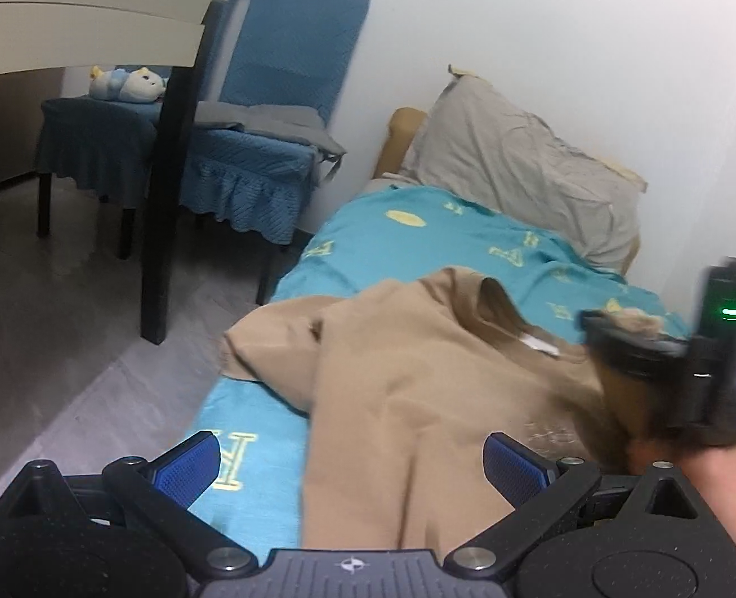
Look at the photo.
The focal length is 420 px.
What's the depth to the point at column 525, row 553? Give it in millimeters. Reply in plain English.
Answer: Roughly 59 mm.
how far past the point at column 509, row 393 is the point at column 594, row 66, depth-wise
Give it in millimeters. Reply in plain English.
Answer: It's 682 mm farther away.
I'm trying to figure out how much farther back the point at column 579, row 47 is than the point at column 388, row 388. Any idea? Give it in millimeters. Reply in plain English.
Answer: 705 mm more distance.
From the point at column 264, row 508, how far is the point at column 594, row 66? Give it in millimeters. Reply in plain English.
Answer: Approximately 1374 mm.
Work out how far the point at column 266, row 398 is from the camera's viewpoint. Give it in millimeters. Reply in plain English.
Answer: 279 mm from the camera.
